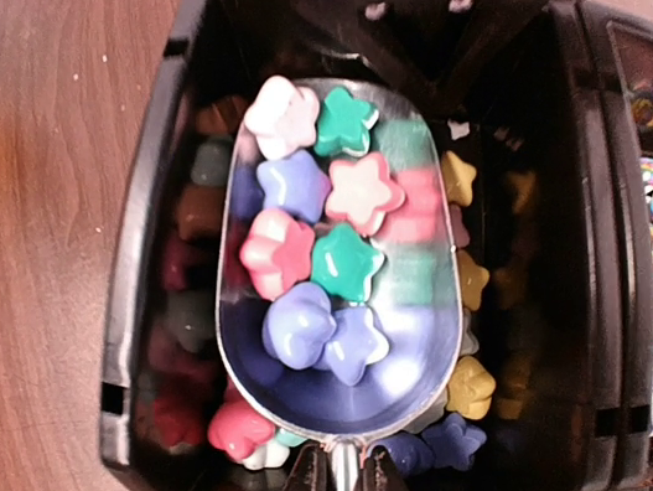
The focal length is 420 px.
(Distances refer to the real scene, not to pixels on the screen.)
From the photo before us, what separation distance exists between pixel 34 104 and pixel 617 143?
302 millimetres

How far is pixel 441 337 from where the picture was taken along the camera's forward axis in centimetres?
10.2

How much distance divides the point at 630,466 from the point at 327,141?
0.124 meters

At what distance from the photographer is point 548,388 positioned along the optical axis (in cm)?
9.9

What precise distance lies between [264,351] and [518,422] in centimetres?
8.2

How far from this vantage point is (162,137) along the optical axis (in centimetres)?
9.4

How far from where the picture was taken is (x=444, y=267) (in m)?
0.111

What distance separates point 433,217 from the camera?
4.69 inches

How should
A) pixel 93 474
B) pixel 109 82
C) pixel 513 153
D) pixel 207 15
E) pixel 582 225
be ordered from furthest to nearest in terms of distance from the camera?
1. pixel 109 82
2. pixel 93 474
3. pixel 513 153
4. pixel 207 15
5. pixel 582 225

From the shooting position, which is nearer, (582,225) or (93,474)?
(582,225)

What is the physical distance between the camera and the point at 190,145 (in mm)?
107

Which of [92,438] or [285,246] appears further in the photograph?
[92,438]

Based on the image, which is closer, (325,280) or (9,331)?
(325,280)

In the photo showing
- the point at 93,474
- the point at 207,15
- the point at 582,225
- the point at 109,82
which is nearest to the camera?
the point at 582,225

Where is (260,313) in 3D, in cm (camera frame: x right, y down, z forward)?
(-1.7, 1.8, 10.8)

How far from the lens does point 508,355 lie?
0.130m

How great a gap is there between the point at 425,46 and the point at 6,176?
0.238 m

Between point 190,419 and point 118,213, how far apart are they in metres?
0.126

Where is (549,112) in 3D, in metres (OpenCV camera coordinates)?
(0.064, -0.038, 0.105)

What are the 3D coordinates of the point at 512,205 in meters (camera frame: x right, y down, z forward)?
(0.064, -0.014, 0.135)

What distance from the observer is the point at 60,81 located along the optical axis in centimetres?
22.3

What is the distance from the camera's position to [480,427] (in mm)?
140

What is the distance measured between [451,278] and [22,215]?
0.222 meters
